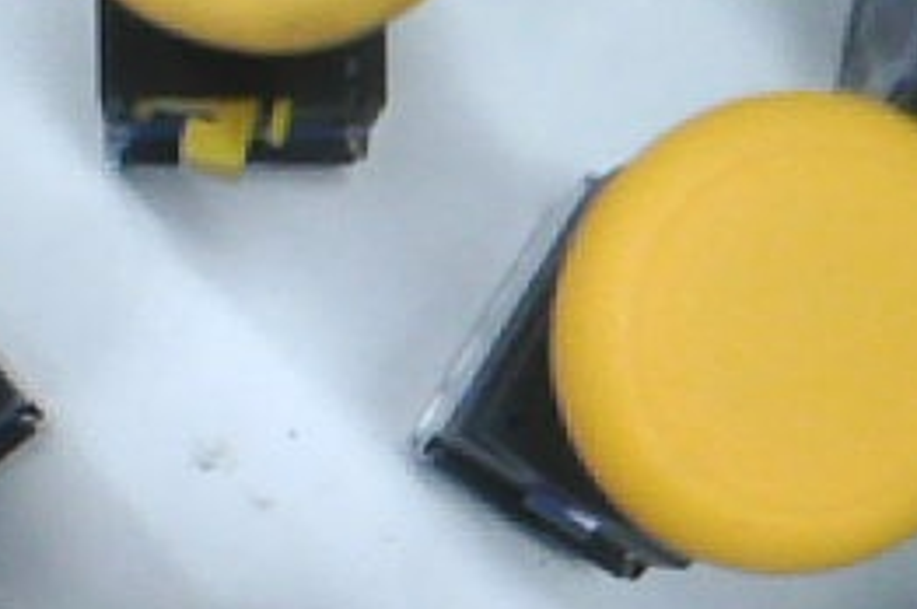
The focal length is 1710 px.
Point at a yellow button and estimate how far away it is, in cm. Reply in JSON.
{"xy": [789, 306], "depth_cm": 13.6}
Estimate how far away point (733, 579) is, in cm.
21.4
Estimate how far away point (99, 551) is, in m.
0.206
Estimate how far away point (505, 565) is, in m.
0.212
